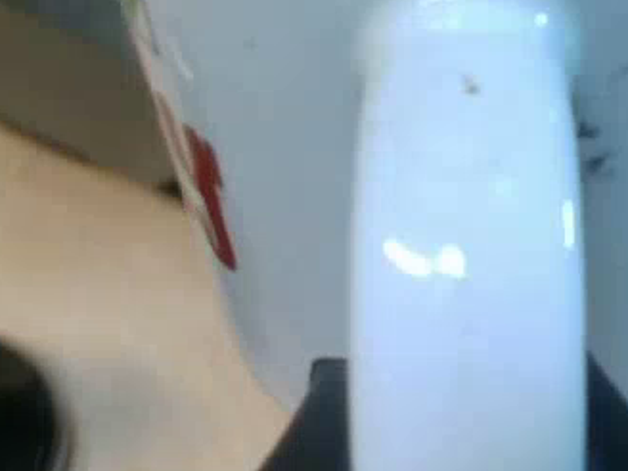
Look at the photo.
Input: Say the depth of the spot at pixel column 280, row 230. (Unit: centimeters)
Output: Looking through the camera, the spot at pixel column 280, row 230 is about 13.1 cm away.
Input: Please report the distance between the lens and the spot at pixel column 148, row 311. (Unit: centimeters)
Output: The spot at pixel column 148, row 311 is at a depth of 25.6 cm.
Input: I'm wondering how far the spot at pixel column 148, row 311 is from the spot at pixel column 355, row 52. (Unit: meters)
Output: distance from the spot at pixel column 355, row 52 to the spot at pixel column 148, row 311 is roughly 0.159 m
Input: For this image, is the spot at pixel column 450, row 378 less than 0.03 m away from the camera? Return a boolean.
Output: false
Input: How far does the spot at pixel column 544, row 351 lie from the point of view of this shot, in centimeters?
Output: The distance from the camera to the spot at pixel column 544, row 351 is 7.8 cm.
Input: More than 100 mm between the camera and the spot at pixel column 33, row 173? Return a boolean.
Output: true
